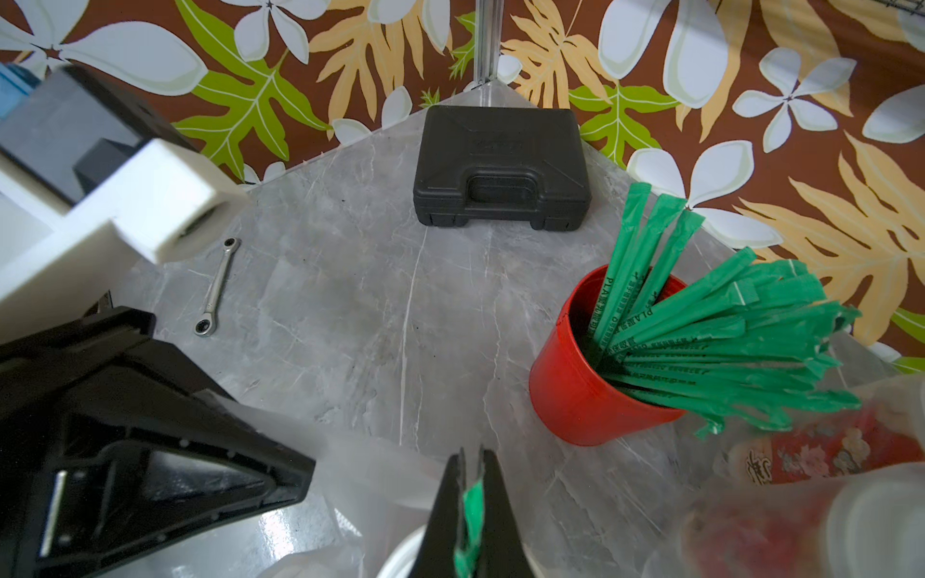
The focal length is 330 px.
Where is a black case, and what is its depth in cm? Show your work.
Location: (499, 159)
Endpoints: (418, 165), (586, 171)
Apparent size = sqrt((586 - 418)**2 + (171 - 165)**2) = 168 px
Actual size ~ 22.4 cm
Depth = focal length * actual size / apparent size = 330 * 22.4 / 168 = 44.0 cm
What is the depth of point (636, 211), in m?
0.223
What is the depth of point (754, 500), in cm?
22.6
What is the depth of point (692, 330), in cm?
21.6
